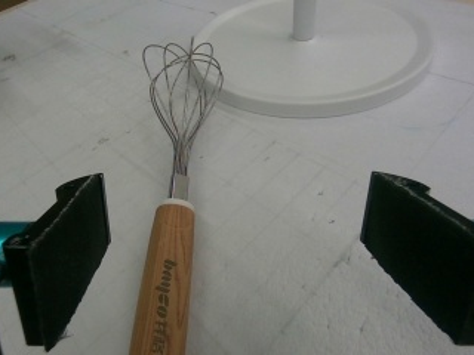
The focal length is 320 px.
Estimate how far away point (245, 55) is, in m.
0.284
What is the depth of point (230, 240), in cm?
17.4
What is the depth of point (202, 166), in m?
0.215
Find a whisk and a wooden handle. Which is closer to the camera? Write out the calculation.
Whisk: at (187, 76), depth ≈ 29.6 cm
Wooden handle: at (160, 323), depth ≈ 13.2 cm
Comparison: 13.2 < 29.6
Closer: wooden handle
